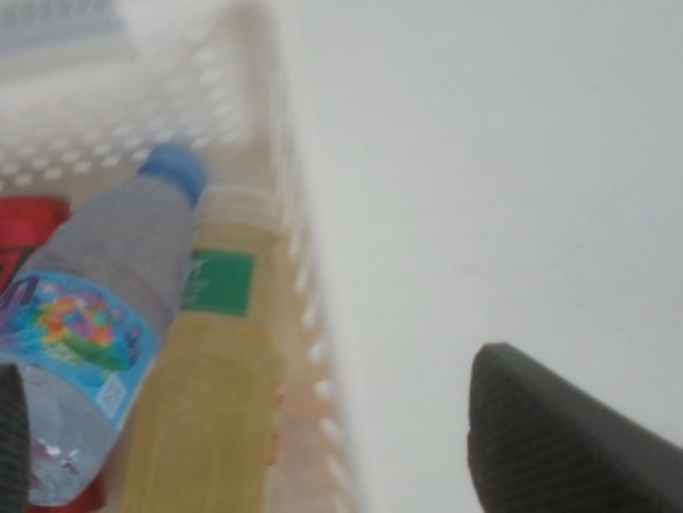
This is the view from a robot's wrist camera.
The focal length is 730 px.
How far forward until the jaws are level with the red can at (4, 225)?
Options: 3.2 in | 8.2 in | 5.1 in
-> 8.2 in
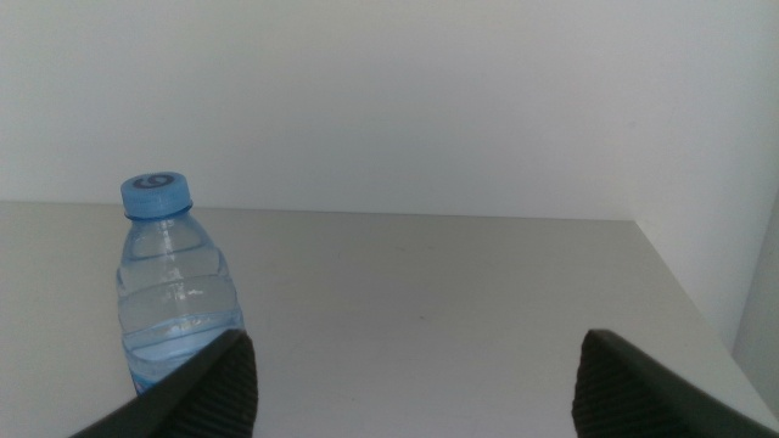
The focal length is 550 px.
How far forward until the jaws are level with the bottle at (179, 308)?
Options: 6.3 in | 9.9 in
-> 6.3 in
